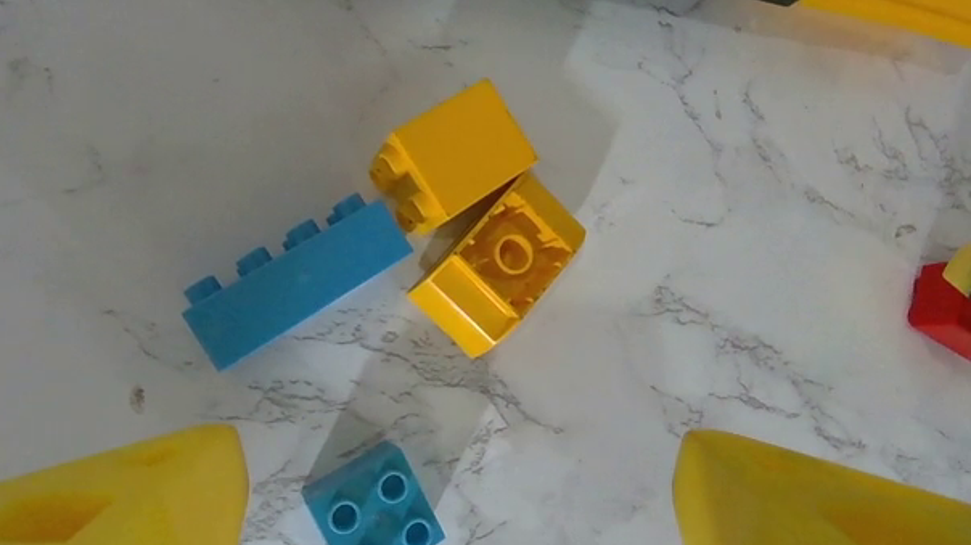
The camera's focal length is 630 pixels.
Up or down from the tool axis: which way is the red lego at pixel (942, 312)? Down
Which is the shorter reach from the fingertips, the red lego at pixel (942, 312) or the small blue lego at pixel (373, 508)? The small blue lego
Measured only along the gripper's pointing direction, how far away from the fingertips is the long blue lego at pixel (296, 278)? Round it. Around 8 cm
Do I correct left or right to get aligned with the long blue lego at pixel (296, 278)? Left
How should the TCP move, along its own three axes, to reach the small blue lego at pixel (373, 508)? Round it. 3 cm to the left, 8 cm down and 6 cm forward
